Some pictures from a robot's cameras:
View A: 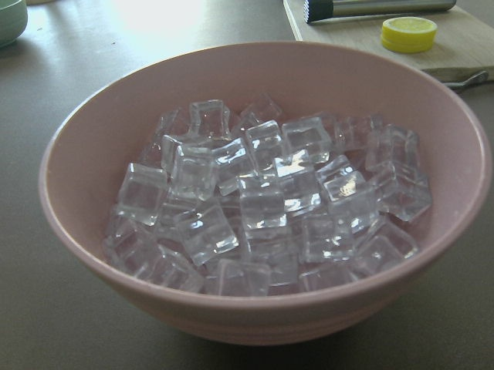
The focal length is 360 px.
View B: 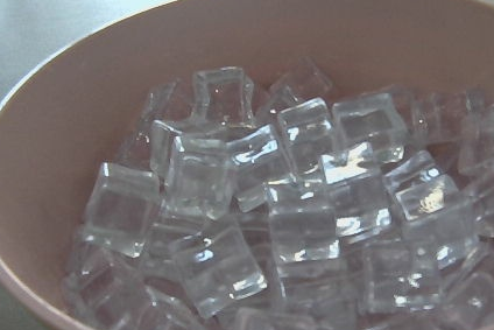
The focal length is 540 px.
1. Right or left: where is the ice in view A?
Left
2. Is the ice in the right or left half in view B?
Left
